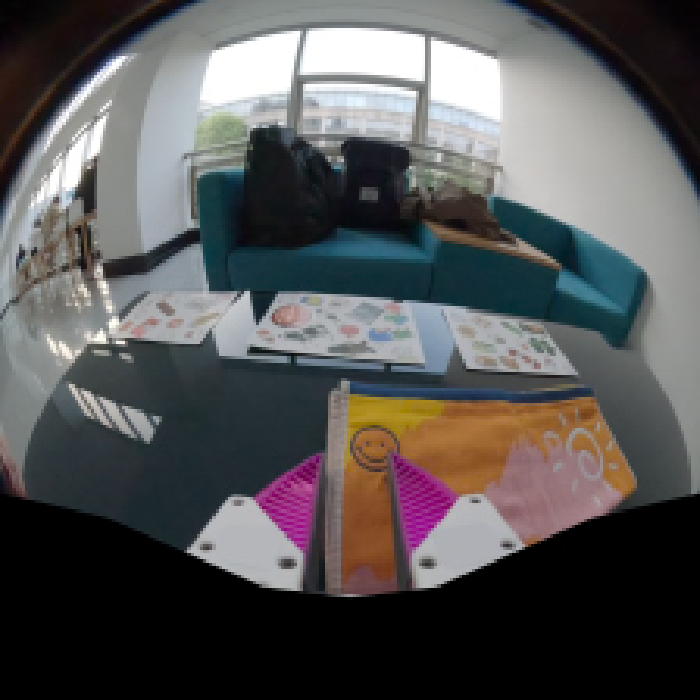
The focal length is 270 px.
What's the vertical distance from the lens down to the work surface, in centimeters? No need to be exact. The camera is at 19 cm.
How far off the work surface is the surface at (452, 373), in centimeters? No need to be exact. It's 0 cm up.
